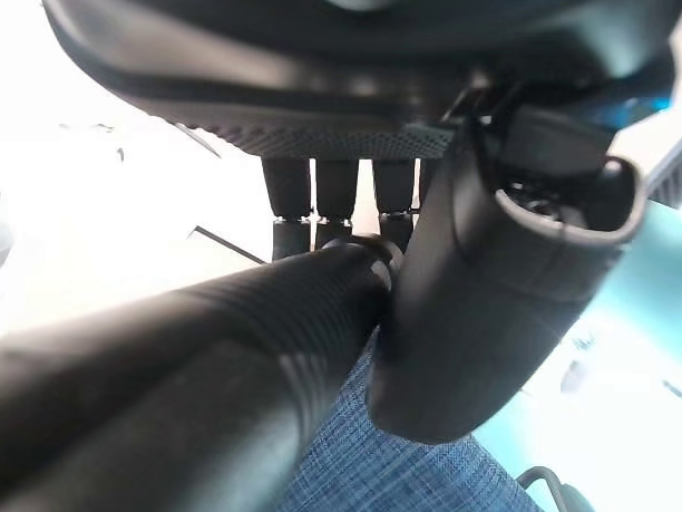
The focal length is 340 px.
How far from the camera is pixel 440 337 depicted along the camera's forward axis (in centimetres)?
6.4

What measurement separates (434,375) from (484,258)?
3.1cm

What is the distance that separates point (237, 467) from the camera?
0.163 feet

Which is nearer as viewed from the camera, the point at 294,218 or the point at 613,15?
the point at 613,15

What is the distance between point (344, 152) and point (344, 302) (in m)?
0.036

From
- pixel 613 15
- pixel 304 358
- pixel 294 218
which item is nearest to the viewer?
pixel 613 15

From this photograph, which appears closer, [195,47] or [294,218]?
[195,47]

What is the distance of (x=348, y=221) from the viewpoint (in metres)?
0.146

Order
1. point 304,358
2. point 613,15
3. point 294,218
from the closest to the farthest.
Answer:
point 613,15
point 304,358
point 294,218

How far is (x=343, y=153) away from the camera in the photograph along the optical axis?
8.3 cm

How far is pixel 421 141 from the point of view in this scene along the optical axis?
2.95 inches

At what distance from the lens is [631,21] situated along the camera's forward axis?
0.131 ft

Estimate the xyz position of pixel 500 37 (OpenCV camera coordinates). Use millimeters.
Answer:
(21, -28, 43)

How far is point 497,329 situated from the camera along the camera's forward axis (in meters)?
0.058

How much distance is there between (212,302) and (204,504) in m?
0.031

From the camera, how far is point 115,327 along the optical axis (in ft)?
0.175

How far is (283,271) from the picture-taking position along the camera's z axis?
0.073m

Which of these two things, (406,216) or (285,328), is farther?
(406,216)

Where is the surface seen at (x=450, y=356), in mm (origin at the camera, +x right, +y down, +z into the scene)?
(22, 20, 65)

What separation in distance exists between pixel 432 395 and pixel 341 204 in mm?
87

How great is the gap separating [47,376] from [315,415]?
4.1cm

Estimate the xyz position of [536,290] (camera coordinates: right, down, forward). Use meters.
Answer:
(0.031, 0.005, 0.052)

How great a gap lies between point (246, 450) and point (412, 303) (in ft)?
0.129
